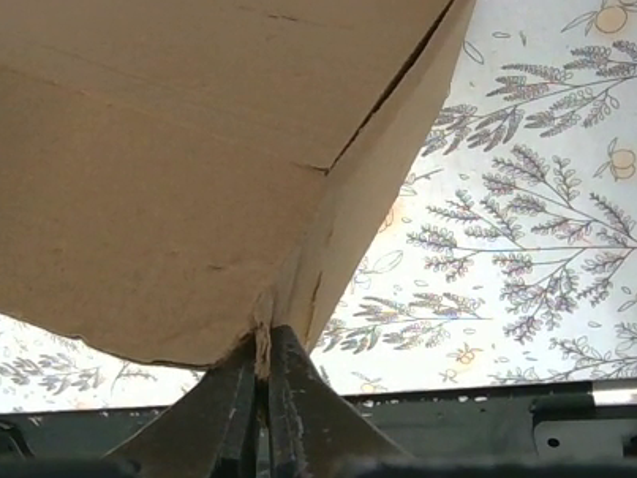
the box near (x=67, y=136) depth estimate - 15.1 cm.
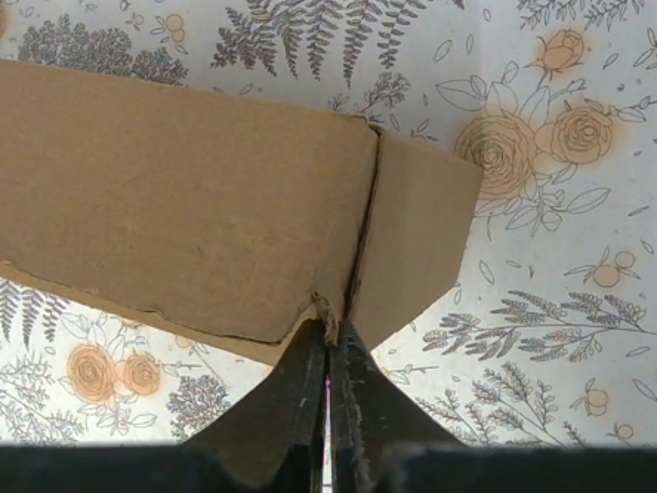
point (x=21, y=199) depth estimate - 16.4 cm.
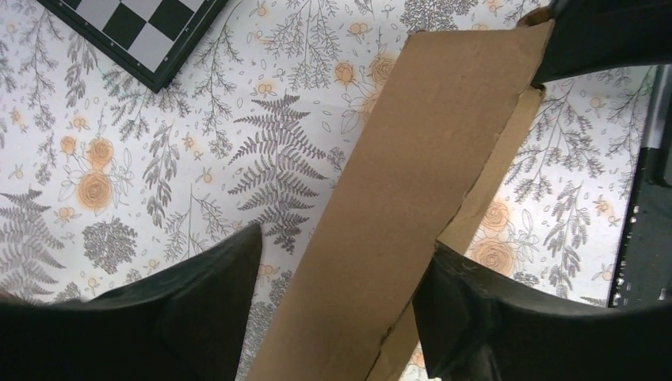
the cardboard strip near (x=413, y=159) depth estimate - 12.9 cm.
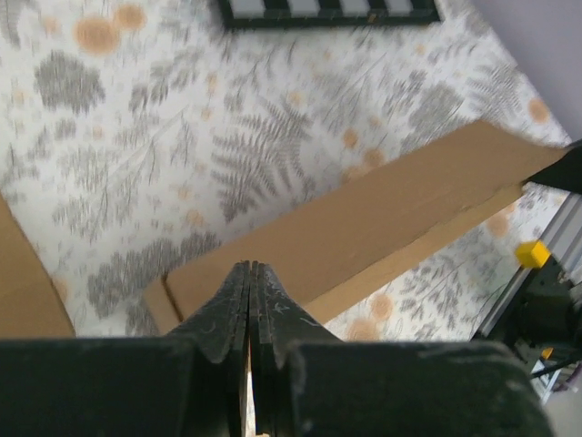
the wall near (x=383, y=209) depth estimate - 23.3 cm.
